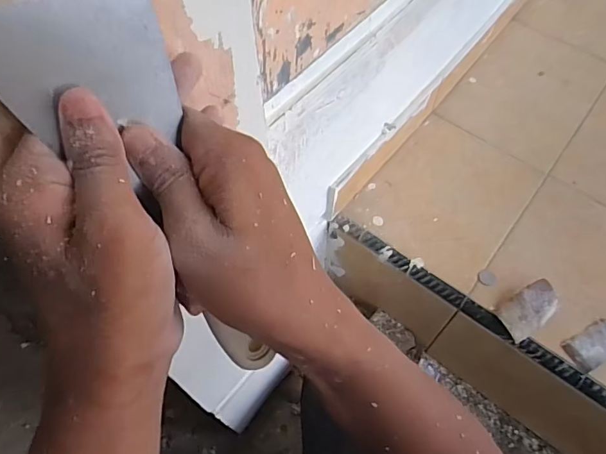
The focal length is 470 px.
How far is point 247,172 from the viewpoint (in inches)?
7.88

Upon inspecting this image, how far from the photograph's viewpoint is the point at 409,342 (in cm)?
91.4

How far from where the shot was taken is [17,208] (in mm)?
175

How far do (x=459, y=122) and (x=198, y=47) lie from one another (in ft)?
2.57

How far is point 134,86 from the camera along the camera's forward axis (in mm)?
202

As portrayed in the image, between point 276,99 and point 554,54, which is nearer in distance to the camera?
point 276,99

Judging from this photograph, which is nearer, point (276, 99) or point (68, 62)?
point (68, 62)

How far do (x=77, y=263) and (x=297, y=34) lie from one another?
33.4 centimetres

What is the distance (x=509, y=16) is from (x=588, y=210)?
517 millimetres

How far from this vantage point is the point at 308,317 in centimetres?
20.6

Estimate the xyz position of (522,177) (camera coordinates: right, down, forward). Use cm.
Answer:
(40.1, -9.1, 83.6)

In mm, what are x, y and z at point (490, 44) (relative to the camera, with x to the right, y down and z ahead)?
(414, -402, 1010)

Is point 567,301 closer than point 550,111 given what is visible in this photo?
Yes

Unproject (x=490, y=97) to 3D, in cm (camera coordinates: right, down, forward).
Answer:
(38.7, -26.8, 94.9)

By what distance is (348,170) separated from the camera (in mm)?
740

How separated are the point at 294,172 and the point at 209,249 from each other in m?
0.41

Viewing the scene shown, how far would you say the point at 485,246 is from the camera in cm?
78.2

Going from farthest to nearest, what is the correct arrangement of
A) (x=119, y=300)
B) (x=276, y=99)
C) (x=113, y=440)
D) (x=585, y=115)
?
(x=585, y=115) → (x=276, y=99) → (x=113, y=440) → (x=119, y=300)

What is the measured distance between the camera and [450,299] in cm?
74.4

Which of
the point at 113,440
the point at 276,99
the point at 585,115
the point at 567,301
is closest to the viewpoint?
the point at 113,440

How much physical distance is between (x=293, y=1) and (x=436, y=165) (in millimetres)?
530

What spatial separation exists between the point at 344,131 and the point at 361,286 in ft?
1.28

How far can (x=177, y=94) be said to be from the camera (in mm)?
213
